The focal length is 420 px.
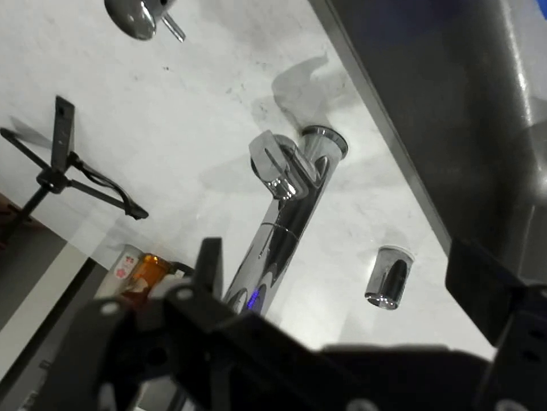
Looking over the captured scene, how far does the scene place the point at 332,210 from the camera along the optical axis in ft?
1.718

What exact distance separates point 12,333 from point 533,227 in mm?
2331

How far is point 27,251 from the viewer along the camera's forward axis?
92.93 inches

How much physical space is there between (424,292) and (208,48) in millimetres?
434

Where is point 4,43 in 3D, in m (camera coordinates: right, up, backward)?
(-0.341, 0.206, -0.517)

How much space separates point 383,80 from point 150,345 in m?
0.310

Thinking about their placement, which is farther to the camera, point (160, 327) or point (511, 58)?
point (511, 58)

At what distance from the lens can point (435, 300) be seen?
59.9 centimetres

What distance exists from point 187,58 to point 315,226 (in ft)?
0.920

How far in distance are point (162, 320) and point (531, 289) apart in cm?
10.3

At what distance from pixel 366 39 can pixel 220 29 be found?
0.400ft

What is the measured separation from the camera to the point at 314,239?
2.006 feet

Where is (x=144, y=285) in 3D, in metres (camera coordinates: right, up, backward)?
(-0.306, -0.190, -0.977)

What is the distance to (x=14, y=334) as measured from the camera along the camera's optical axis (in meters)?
2.085

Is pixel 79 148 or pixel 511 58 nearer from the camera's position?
pixel 511 58

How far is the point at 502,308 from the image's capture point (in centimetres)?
13.0

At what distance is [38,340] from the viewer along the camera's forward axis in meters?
2.183

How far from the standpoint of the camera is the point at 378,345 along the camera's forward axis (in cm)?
87.4

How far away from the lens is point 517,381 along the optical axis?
0.253 feet

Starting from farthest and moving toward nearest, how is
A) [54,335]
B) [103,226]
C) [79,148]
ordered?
[54,335], [103,226], [79,148]

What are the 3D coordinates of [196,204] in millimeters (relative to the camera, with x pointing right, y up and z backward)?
(-127, 2, -687)

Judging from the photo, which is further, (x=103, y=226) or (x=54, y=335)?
(x=54, y=335)

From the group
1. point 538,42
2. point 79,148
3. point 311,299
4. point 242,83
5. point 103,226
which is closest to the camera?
point 242,83
